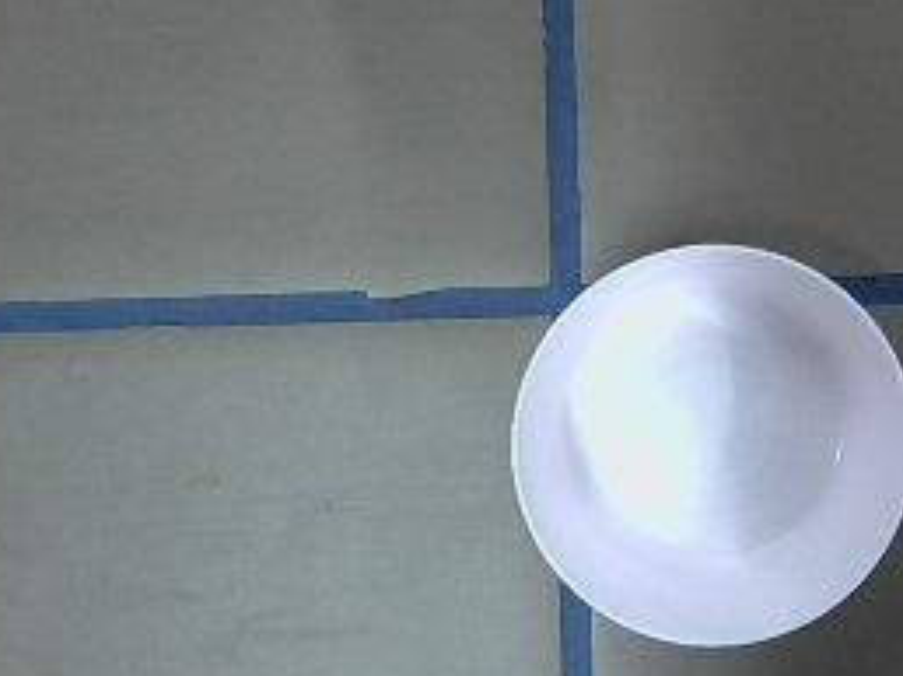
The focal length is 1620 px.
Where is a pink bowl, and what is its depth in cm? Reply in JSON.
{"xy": [715, 446], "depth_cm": 51.7}
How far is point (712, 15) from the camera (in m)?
0.52
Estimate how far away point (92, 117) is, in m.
0.52
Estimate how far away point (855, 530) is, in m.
0.49
